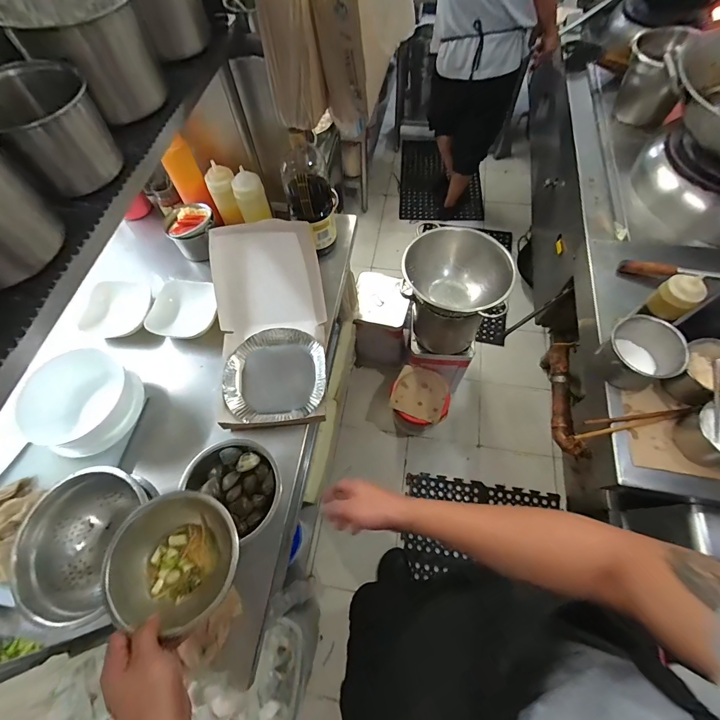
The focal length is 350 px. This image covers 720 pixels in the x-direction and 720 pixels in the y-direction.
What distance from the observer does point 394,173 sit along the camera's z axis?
2.247m

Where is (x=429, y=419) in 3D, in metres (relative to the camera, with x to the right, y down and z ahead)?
(0.255, 0.218, 1.281)

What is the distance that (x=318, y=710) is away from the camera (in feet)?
3.442

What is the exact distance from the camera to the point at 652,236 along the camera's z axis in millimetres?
1072

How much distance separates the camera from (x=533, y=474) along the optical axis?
1.409m

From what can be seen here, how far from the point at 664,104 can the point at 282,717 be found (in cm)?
194.3

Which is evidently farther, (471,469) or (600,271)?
(471,469)

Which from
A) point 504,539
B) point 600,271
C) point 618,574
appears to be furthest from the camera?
point 600,271

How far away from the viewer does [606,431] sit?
73.4 cm

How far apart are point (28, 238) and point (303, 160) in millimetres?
504

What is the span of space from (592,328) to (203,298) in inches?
37.44

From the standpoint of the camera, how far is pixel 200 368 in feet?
2.542

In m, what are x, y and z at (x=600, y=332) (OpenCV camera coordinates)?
(0.570, -0.065, 0.831)

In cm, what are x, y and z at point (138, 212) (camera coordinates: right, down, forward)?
(-60.4, -40.0, 95.6)

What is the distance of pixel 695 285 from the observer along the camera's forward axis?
25.88 inches

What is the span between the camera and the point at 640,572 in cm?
30.9

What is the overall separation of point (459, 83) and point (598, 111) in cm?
52.9

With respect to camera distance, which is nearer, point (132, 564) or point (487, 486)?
point (132, 564)

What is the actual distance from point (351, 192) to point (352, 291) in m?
1.214

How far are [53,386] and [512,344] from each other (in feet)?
5.230

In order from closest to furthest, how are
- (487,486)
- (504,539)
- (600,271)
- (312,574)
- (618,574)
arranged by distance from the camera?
(618,574), (504,539), (600,271), (312,574), (487,486)

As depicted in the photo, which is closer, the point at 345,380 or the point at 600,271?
the point at 600,271

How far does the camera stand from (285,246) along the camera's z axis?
75.8 cm
